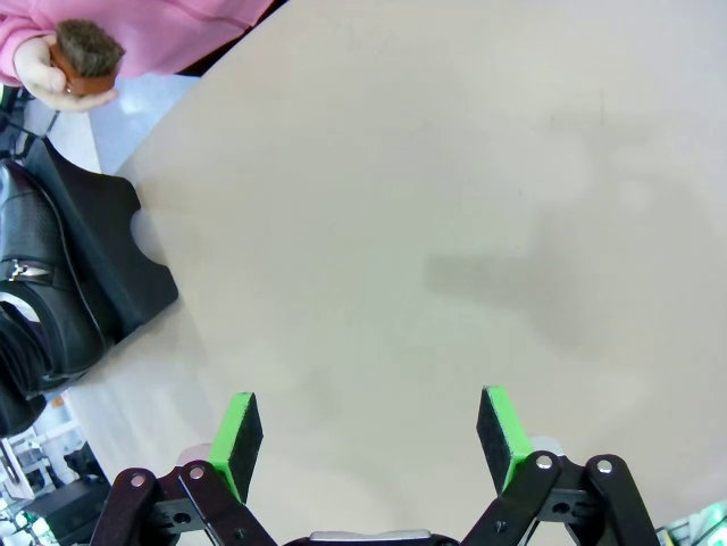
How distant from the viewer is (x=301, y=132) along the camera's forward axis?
33.8 centimetres

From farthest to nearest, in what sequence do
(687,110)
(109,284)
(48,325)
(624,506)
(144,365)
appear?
(144,365), (109,284), (48,325), (687,110), (624,506)

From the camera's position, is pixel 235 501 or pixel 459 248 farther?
pixel 459 248

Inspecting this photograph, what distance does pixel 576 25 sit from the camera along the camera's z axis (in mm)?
234

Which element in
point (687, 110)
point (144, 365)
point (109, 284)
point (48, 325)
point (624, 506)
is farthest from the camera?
point (144, 365)

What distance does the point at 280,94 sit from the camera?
13.38 inches

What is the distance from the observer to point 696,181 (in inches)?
8.69

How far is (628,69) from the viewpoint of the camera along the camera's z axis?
22.6cm

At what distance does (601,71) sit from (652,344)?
0.204m

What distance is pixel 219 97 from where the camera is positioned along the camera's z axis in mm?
367

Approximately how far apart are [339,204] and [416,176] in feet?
0.227

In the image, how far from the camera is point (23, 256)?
0.315 m

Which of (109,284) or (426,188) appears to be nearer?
(426,188)

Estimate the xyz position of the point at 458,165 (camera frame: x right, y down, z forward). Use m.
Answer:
(0.070, -0.087, 0.292)

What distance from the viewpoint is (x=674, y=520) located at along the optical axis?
25.7 cm

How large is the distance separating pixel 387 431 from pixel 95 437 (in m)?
0.592

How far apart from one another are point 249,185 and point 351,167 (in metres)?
0.106

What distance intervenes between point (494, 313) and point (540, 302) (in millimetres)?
36

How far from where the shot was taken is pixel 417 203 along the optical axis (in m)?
0.310

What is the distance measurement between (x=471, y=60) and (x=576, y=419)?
289mm

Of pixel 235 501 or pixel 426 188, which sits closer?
pixel 235 501

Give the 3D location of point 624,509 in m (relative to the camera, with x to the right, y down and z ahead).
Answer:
(0.056, 0.049, 0.067)

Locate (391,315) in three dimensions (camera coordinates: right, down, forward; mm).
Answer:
(23, 27, 336)
